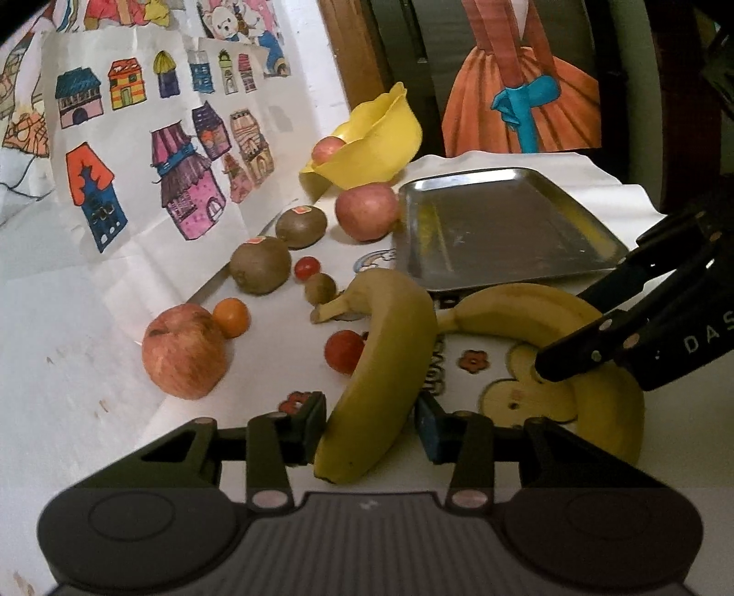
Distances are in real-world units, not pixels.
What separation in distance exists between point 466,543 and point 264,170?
436 mm

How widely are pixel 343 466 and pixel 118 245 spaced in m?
0.22

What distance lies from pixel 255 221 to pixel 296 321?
0.17m

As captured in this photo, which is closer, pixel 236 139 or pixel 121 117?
pixel 121 117

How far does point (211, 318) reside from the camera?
21.8 cm

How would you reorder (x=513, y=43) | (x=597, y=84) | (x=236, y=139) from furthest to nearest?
(x=597, y=84), (x=513, y=43), (x=236, y=139)

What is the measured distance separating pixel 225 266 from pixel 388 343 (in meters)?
0.23

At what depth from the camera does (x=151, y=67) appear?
0.628ft

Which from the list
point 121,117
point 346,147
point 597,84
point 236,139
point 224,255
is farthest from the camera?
point 597,84

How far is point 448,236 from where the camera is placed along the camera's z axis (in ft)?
1.08

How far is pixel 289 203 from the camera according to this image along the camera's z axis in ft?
1.54

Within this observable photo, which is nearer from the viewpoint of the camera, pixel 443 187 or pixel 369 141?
pixel 369 141

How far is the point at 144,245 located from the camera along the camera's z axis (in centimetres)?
21.9

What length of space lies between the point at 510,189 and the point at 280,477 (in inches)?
17.66

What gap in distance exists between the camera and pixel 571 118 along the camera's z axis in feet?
2.59

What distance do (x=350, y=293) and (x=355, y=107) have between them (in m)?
0.55

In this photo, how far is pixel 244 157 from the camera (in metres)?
0.35

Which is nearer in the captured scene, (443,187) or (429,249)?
(429,249)

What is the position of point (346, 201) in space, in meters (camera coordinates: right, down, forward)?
(-0.023, -0.117, 0.331)

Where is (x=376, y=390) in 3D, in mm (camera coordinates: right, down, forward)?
(3, 31, 141)

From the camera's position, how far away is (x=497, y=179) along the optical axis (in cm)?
44.0

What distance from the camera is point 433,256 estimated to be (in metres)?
0.30

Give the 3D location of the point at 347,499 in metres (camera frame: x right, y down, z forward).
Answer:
(-0.004, 0.034, 0.058)
